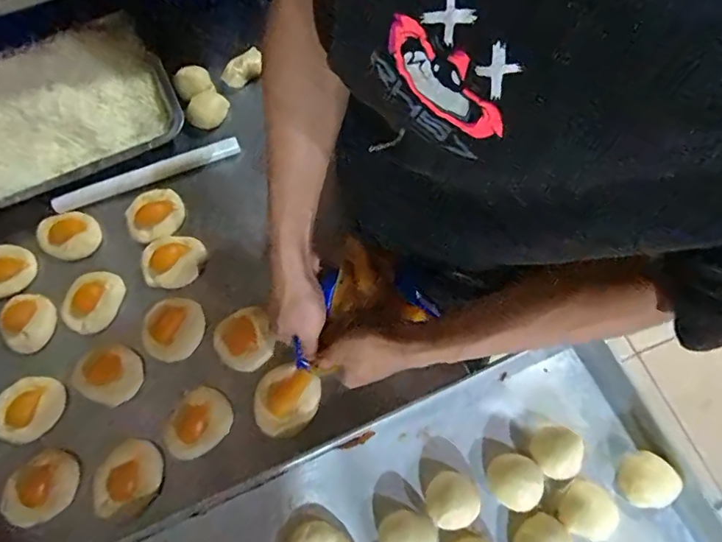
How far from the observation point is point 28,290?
589 mm

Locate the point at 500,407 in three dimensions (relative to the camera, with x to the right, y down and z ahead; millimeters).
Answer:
(159, 156, 539)

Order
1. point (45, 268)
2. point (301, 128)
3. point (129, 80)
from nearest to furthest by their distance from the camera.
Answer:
point (301, 128) → point (45, 268) → point (129, 80)

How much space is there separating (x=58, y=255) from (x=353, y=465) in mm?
453

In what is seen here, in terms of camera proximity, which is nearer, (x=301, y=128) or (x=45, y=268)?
(x=301, y=128)

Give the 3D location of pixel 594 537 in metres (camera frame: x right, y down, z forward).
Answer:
(0.237, 0.271, 0.482)

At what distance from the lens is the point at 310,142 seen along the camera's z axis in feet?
1.369

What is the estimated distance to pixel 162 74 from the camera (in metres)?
0.656

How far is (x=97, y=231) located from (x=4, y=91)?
0.245 meters

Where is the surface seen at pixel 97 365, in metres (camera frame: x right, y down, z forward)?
(-0.311, 0.111, 0.544)

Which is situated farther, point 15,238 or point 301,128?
point 15,238

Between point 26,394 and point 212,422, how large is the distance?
0.732 ft

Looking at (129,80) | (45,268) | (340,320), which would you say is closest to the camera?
(340,320)

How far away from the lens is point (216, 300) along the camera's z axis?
0.591 meters

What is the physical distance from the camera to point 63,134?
2.106ft

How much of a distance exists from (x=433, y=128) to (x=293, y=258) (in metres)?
0.207

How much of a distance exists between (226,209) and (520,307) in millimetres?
401

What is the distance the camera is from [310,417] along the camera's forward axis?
0.533 metres

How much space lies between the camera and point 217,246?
1.990 ft

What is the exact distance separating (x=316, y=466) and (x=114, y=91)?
572mm

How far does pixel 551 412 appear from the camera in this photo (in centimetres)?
53.5

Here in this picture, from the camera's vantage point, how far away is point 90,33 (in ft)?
2.245

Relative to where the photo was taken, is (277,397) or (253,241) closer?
(277,397)
